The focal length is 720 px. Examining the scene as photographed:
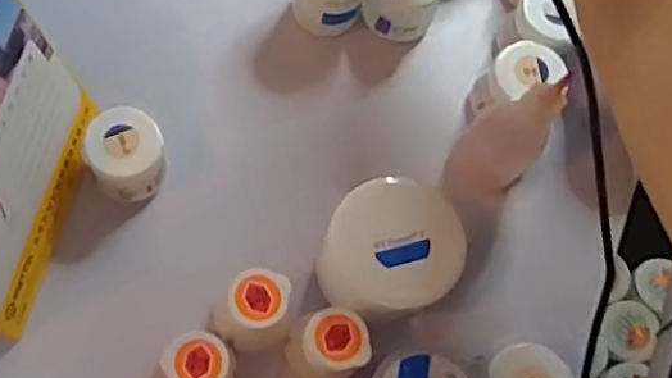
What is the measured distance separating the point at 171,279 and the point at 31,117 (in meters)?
0.164

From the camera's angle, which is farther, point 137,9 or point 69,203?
point 137,9

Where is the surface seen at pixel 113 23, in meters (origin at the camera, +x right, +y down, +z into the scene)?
(-0.176, -0.131, 0.554)

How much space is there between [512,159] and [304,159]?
14.2 cm

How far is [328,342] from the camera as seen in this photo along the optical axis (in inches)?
16.85

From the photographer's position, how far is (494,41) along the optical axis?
0.582 meters

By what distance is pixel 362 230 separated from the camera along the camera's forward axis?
0.452 meters

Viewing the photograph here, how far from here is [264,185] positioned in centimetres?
53.1

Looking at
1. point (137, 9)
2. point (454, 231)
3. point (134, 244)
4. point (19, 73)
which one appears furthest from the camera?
point (137, 9)

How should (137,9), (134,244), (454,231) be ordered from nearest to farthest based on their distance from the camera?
1. (454,231)
2. (134,244)
3. (137,9)

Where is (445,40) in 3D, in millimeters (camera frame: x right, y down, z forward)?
(83, -117, 594)

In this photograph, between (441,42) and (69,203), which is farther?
(441,42)

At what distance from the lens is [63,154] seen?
1.531 ft

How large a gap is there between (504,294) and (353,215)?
5.36 inches

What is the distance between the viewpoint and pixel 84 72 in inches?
21.01

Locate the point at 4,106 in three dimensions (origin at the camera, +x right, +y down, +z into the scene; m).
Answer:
(-0.184, -0.046, 0.378)

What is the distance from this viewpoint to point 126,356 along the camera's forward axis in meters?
0.491

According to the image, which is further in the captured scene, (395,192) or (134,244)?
(134,244)

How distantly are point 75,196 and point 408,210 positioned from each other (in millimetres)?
226

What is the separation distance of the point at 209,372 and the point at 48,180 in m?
0.163

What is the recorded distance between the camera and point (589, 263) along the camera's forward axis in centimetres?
52.3

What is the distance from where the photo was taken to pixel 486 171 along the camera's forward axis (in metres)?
0.510

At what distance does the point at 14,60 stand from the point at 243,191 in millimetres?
198
